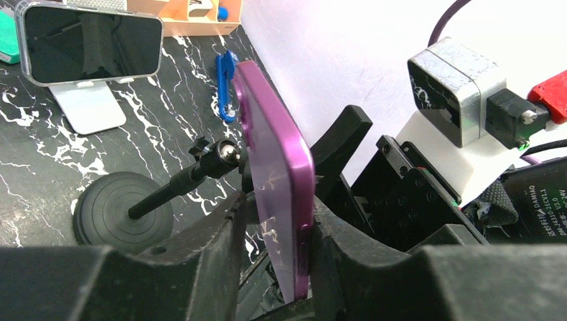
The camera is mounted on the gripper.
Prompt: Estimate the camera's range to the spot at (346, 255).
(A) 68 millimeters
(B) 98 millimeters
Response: A

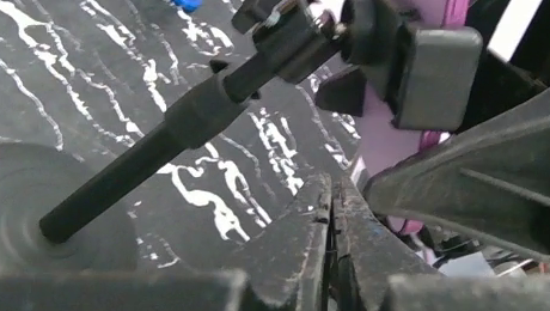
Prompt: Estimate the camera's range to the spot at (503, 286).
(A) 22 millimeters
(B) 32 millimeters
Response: B

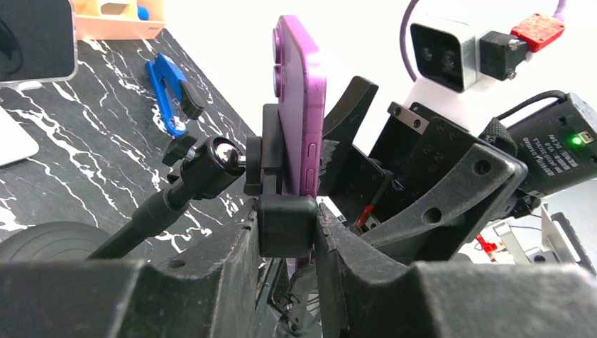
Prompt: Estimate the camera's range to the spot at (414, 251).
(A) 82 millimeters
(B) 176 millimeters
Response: B

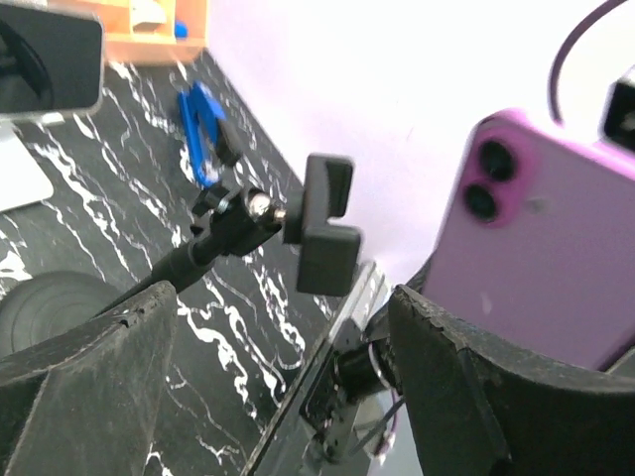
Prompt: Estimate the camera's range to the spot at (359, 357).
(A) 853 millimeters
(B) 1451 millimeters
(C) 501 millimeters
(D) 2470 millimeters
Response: C

